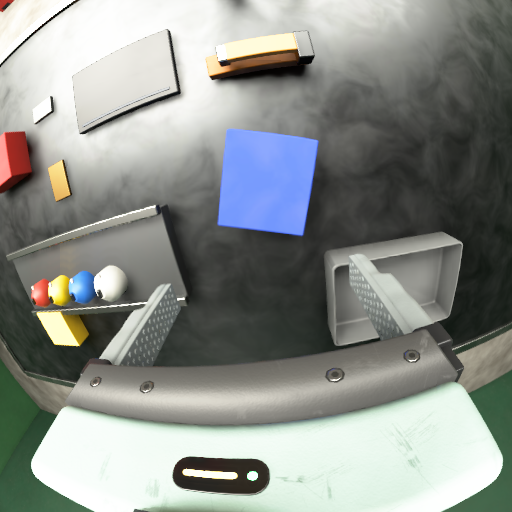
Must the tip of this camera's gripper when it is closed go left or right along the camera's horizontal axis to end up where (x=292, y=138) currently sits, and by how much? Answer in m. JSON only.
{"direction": "right", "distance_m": 0.033}

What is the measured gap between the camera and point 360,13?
0.641 ft

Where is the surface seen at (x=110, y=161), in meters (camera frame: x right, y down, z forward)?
(-0.201, -0.131, 0.288)

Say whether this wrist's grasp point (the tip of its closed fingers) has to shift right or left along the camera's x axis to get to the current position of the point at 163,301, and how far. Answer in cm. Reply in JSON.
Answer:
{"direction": "left", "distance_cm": 5.7}

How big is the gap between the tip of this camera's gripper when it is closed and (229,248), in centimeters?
18.4

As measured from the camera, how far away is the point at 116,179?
11.71 inches

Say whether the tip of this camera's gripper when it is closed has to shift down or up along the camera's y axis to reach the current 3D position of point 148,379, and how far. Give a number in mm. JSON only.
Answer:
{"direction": "down", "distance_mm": 18}

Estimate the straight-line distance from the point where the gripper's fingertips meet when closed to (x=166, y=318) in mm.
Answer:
60

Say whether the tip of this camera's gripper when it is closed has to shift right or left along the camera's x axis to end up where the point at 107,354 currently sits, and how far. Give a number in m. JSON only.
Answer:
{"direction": "left", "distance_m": 0.069}

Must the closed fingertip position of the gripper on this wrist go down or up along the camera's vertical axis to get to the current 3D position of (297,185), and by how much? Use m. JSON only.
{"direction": "up", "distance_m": 0.087}

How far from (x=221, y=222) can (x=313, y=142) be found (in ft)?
0.40

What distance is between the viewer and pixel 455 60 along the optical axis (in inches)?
7.90

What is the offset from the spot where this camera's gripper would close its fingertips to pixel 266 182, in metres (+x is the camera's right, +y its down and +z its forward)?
(0.008, -0.090, 0.086)

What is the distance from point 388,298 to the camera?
0.10 m

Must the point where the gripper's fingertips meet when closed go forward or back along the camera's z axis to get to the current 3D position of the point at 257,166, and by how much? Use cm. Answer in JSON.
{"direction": "forward", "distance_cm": 8.0}

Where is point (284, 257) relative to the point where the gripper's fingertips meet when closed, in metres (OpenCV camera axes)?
(0.036, -0.015, 0.180)

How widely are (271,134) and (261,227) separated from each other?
0.310ft

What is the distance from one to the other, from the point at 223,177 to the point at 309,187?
86 millimetres

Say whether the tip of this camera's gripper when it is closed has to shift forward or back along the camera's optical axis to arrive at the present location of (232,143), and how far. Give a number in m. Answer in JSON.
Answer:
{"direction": "forward", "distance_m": 0.072}

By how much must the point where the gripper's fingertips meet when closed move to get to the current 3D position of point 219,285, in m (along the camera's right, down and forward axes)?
(-0.054, 0.025, 0.200)
